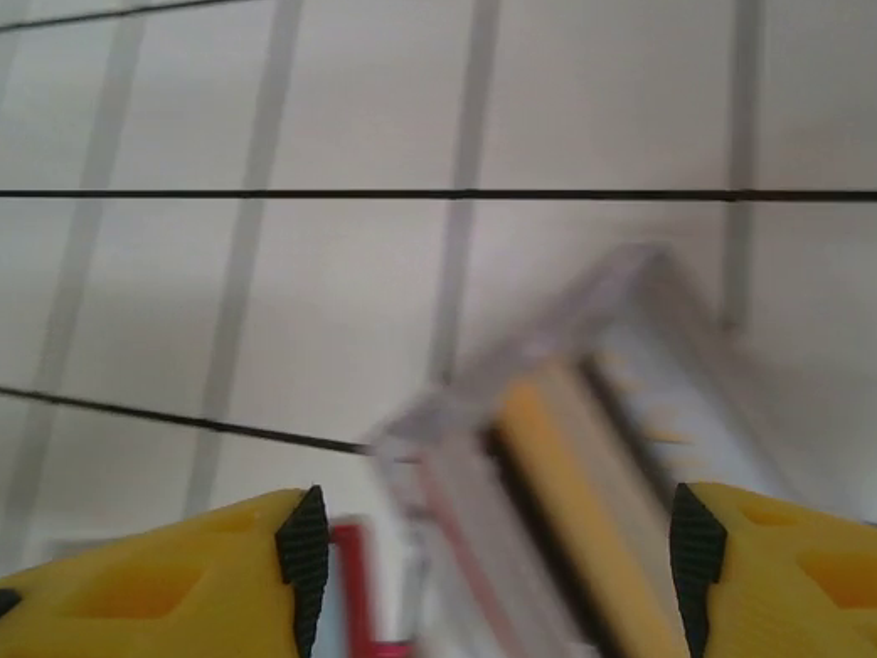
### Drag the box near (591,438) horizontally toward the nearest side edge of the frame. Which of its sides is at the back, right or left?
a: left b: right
a

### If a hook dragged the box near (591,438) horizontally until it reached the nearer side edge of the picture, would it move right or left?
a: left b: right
b

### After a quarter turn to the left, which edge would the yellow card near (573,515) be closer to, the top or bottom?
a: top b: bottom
a

